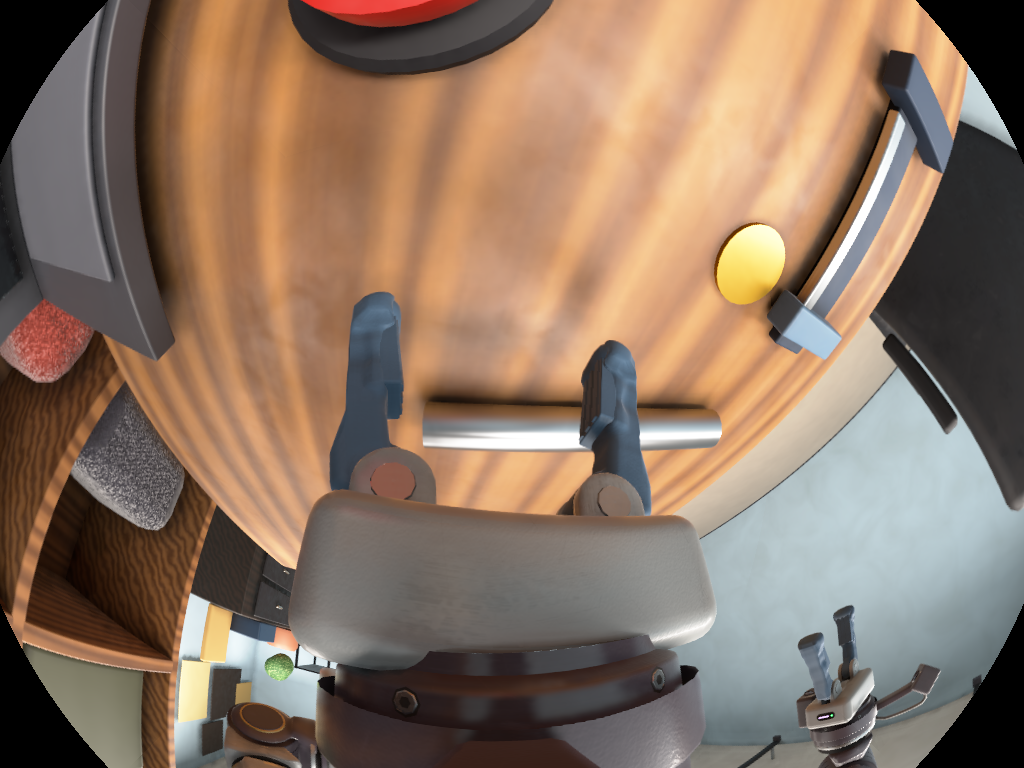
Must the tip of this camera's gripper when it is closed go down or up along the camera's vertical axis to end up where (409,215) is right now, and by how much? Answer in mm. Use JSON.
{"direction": "up", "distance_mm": 47}

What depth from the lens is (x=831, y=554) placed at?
5.195ft

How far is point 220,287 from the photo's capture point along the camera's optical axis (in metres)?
0.121

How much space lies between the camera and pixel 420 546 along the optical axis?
0.042m

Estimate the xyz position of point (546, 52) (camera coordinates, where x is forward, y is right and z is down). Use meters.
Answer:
(0.071, 0.011, -0.109)

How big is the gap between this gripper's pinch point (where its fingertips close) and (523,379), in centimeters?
5.7

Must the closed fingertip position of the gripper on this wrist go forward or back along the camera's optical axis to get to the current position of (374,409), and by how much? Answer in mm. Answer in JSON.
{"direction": "back", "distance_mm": 46}

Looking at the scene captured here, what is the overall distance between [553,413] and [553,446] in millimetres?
18

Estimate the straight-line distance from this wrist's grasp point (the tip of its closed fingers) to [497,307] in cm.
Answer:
2.8

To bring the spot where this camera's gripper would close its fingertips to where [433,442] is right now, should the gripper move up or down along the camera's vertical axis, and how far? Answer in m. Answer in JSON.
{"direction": "down", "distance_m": 0.047}

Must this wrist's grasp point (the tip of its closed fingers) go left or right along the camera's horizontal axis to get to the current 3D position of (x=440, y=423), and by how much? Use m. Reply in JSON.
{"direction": "left", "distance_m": 0.031}

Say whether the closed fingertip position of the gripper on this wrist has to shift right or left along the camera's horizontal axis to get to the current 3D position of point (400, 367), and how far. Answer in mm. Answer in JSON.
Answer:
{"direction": "left", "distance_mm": 26}

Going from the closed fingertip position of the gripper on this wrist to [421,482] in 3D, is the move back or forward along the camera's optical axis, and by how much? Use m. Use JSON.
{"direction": "back", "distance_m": 0.057}

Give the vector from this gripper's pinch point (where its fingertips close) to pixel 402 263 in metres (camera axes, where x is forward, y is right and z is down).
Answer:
(0.005, -0.040, -0.033)

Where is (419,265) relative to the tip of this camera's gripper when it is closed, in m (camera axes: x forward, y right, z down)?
(0.006, -0.033, -0.032)

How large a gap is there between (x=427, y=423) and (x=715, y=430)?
0.172 meters

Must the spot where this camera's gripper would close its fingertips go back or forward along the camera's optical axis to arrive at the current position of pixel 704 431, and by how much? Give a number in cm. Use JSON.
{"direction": "forward", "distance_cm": 6.0}

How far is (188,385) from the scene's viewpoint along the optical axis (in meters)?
0.166

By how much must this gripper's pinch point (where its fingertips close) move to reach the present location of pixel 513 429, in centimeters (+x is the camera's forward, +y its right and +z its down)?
(4.9, 0.6, 4.0)
